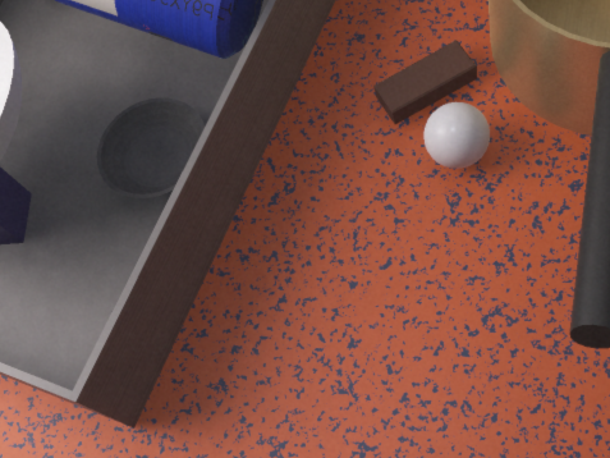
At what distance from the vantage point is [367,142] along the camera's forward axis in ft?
1.780

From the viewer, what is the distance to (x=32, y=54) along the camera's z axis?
631 millimetres

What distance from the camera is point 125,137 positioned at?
1.877 ft

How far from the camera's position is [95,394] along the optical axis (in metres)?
0.445

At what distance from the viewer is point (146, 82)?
23.54 inches

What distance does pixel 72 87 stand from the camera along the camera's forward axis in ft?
2.002

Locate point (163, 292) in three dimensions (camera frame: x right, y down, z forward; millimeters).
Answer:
(-82, 37, 482)

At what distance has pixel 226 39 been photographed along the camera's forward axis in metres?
0.507

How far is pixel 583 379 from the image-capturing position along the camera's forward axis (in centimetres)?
45.0

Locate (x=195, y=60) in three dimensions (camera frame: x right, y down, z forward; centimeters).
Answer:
(-7.8, -12.0, 59.7)

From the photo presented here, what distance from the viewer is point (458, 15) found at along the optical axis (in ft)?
1.865
